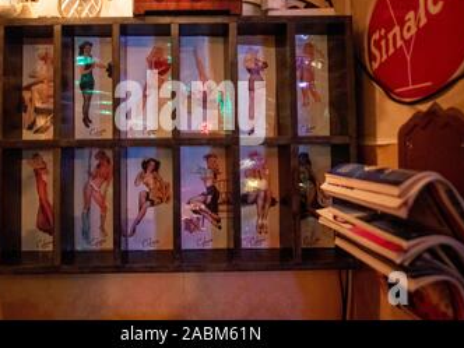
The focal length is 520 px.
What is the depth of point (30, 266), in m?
1.162
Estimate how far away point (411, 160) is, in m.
1.010
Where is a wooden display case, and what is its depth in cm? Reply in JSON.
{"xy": [60, 151], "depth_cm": 119.1}
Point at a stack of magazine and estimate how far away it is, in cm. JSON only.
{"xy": [415, 238], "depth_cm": 78.4}
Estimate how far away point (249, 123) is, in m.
1.290
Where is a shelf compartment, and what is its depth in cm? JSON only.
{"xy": [323, 78], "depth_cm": 130.2}
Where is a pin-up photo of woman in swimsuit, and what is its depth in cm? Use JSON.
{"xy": [97, 194], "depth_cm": 129.7}
